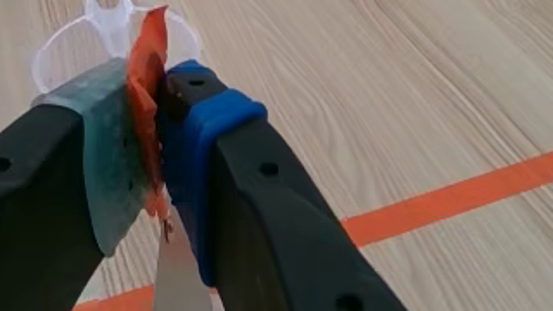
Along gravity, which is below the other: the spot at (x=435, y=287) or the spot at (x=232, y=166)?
spot at (x=435, y=287)
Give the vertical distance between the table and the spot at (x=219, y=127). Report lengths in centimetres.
25.9
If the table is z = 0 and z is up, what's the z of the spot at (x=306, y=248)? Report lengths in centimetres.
26.8
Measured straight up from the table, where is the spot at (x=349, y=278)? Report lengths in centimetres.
26.9
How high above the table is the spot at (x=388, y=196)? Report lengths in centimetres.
0.0
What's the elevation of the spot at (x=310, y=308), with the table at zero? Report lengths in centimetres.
27.1
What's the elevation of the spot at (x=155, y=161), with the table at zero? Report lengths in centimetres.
23.9
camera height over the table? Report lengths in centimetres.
33.2
